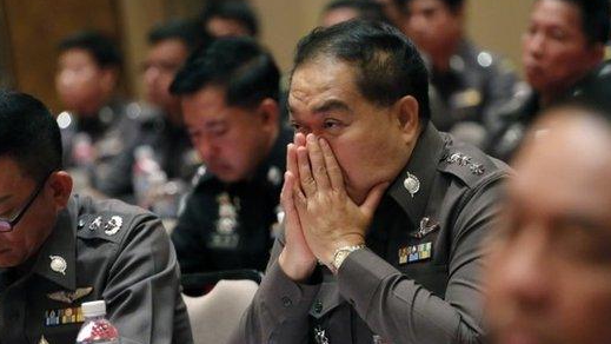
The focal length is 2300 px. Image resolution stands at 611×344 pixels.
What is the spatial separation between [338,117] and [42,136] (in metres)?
0.86

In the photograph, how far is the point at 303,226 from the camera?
4861 millimetres

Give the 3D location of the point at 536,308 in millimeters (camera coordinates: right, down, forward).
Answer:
(208, 123, 2071)

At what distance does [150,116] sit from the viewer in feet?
41.5

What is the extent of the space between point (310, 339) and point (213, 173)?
2.75 m

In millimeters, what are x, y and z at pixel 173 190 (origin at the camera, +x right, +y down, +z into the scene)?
(-580, 80, 10098)

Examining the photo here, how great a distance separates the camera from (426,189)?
16.0ft

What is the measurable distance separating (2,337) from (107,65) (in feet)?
31.0

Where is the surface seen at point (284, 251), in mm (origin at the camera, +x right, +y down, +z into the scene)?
(-46, 171, 4954)

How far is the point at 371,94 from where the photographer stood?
4938 mm

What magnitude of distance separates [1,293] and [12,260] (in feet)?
0.29

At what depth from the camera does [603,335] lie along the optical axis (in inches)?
80.6

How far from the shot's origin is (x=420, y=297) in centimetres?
441

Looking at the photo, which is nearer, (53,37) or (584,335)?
(584,335)

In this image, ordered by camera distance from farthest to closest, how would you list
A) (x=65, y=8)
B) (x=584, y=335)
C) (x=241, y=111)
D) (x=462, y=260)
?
(x=65, y=8)
(x=241, y=111)
(x=462, y=260)
(x=584, y=335)

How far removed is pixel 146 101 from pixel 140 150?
439 centimetres

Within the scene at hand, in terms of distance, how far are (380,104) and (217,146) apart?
103 inches

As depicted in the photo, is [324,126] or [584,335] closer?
[584,335]

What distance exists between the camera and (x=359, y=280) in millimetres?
4477

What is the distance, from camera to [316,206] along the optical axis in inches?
189

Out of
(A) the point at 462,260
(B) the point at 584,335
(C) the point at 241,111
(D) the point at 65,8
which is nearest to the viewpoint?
(B) the point at 584,335

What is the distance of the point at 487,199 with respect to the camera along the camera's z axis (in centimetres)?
467

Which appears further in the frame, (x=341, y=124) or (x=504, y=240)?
(x=341, y=124)
